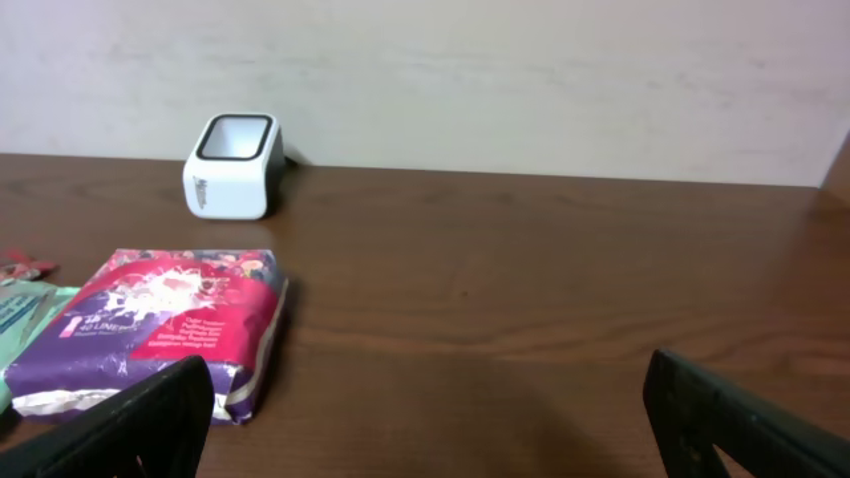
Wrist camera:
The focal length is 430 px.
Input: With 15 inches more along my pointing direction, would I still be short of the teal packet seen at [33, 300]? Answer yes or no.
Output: No.
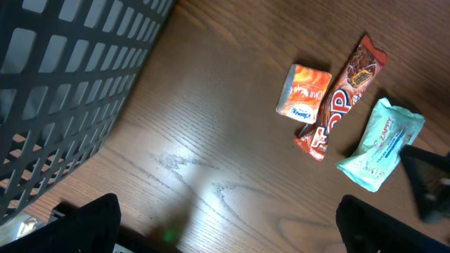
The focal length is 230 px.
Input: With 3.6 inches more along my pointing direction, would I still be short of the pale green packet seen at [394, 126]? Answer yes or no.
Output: Yes.
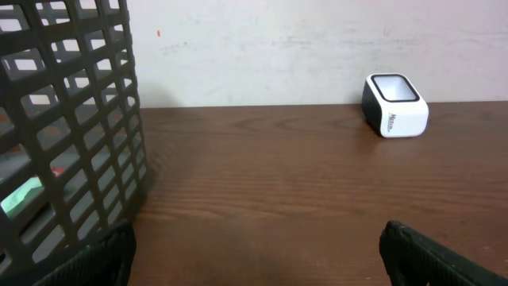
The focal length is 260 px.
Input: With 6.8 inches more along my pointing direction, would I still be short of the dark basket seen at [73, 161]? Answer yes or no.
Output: No.
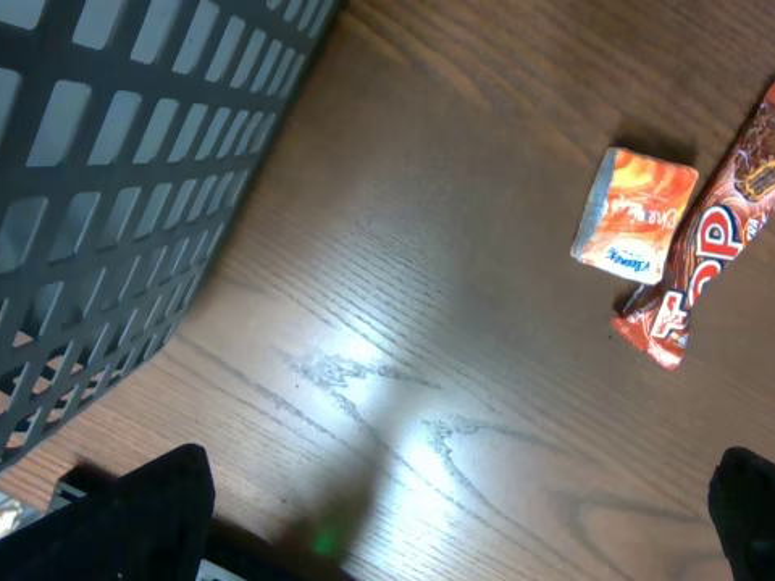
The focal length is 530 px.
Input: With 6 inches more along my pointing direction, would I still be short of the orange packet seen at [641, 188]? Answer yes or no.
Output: Yes.
